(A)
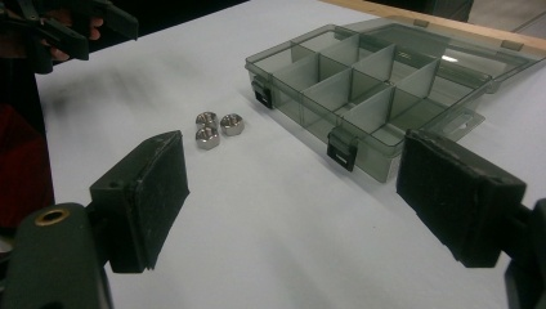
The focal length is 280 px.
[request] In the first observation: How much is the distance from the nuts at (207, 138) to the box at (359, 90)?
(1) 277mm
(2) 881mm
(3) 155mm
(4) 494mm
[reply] 3
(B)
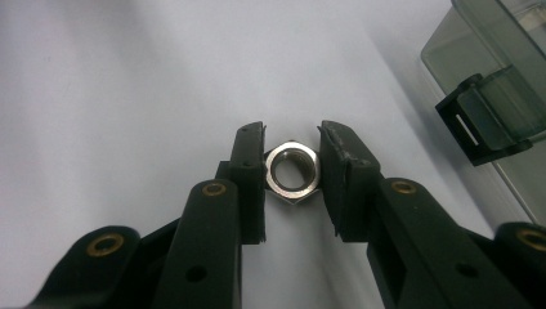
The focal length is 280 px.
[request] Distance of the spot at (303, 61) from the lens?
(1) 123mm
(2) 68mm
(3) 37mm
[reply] 1
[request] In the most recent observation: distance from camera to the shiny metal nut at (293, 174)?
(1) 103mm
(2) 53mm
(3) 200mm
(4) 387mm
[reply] 1
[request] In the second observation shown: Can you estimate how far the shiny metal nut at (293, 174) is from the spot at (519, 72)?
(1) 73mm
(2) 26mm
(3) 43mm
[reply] 1
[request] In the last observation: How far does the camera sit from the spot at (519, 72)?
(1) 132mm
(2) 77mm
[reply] 2
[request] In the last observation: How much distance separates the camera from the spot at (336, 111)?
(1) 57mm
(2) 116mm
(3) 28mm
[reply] 2
